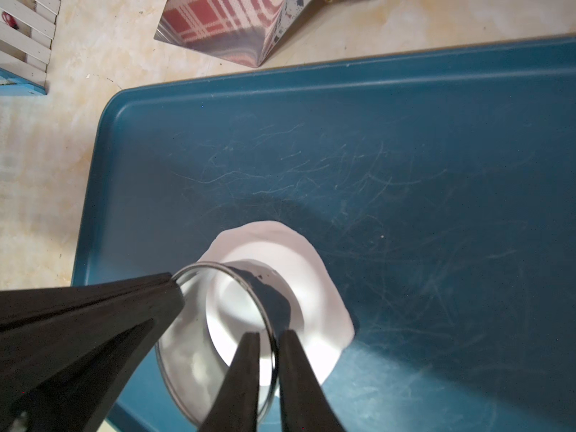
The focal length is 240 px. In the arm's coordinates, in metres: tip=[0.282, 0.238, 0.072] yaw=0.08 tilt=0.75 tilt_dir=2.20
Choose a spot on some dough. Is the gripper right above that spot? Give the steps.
Dough: at (311, 291)
Going straight down, the gripper lands at: (305, 319)
Gap right in the image ~ 0.003 m
Gap up in the image ~ 0.015 m
Image right, in the arm's axes = (cos(yaw), sin(yaw)) = (cos(0.08), sin(0.08)) = (0.997, 0.080)
Image up, in the arm's axes = (-sin(yaw), cos(yaw)) = (-0.080, 0.997)
Move = gap right * image right + gap up * image up = 0.003 * (0.997, 0.080) + 0.015 * (-0.080, 0.997) = (0.002, 0.015) m
Goal = tip + move = (0.282, 0.238) + (0.002, 0.015) = (0.284, 0.253) m
Length of the move = sqrt(0.002**2 + 0.015**2) = 0.015 m
Lined up (within 0.02 m)? 0.015 < 0.02, so yes
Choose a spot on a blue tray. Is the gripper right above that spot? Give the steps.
Blue tray: at (441, 149)
Going straight down, the gripper lands at: (305, 319)
Gap right in the image ~ 0.074 m
Gap up in the image ~ 0.084 m
Image right, in the arm's axes = (cos(yaw), sin(yaw)) = (cos(0.08), sin(0.08)) = (0.997, 0.080)
Image up, in the arm's axes = (-sin(yaw), cos(yaw)) = (-0.080, 0.997)
Move = gap right * image right + gap up * image up = 0.074 * (0.997, 0.080) + 0.084 * (-0.080, 0.997) = (0.067, 0.090) m
Goal = tip + move = (0.282, 0.238) + (0.067, 0.090) = (0.349, 0.328) m
Length of the move = sqrt(0.067**2 + 0.090**2) = 0.112 m
Lined up (within 0.02 m)? 0.112 >= 0.02, so no
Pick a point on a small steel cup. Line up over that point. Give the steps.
Small steel cup: at (187, 348)
Going straight down, the gripper lands at: (305, 319)
Gap right in the image ~ -0.059 m
Gap up in the image ~ -0.014 m
Image right, in the arm's axes = (cos(yaw), sin(yaw)) = (cos(0.08), sin(0.08)) = (0.997, 0.080)
Image up, in the arm's axes = (-sin(yaw), cos(yaw)) = (-0.080, 0.997)
Move = gap right * image right + gap up * image up = -0.059 * (0.997, 0.080) + (-0.014) * (-0.080, 0.997) = (-0.058, -0.019) m
Goal = tip + move = (0.282, 0.238) + (-0.058, -0.019) = (0.224, 0.219) m
Length of the move = sqrt((-0.058)**2 + (-0.019)**2) = 0.061 m
Lined up before moving (within 0.02 m)? 0.061 >= 0.02, so no
